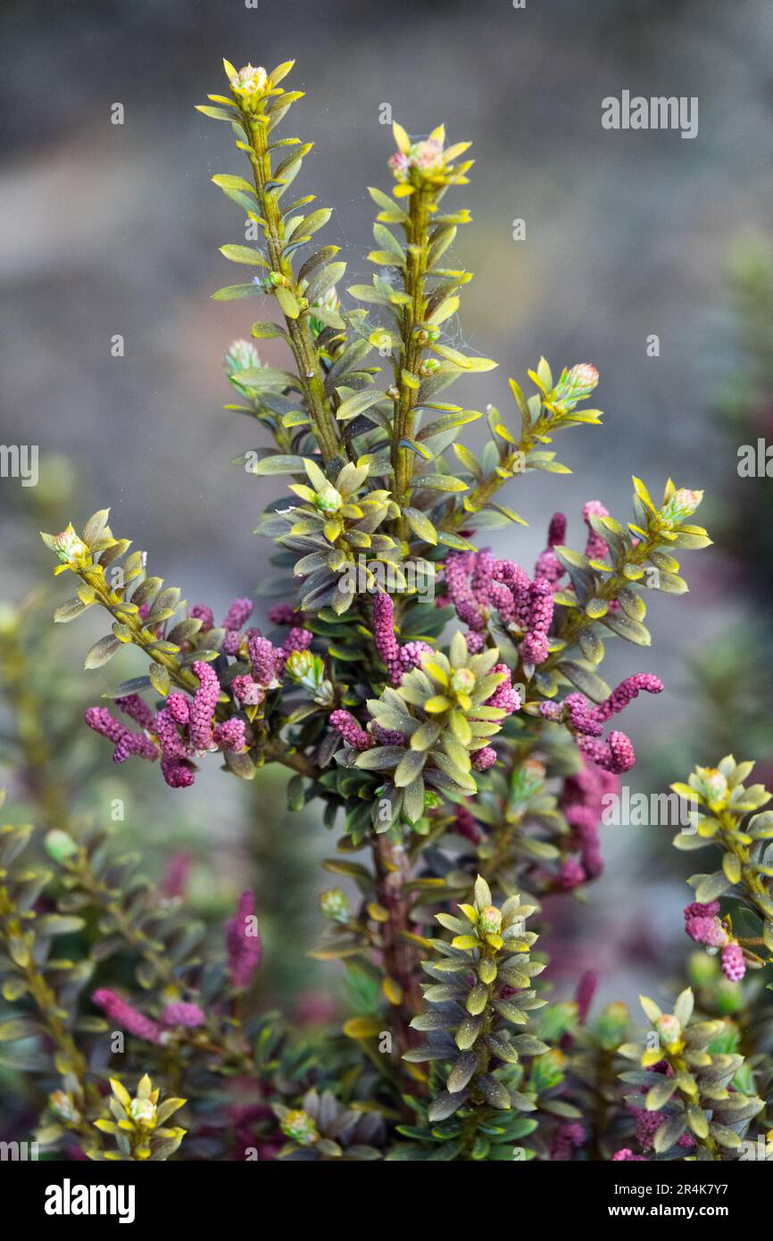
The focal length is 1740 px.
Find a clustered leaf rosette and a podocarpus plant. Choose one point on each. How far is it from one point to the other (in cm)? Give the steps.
Clustered leaf rosette: pixel (479, 1018), depth: about 33.3 cm
Podocarpus plant: pixel (401, 673), depth: about 32.7 cm
Gap across the image: about 6.8 cm
Depth gap = 33.3 - 32.7 = 0.6 cm
Distance = sqrt(gap across the image^2 + depth gap^2) = sqrt(6.8^2 + 0.6^2) = 6.8 cm
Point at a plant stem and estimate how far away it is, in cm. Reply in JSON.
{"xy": [292, 285], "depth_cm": 32.1}
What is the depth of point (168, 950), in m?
0.410
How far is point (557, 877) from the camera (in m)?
0.395
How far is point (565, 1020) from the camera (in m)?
0.388
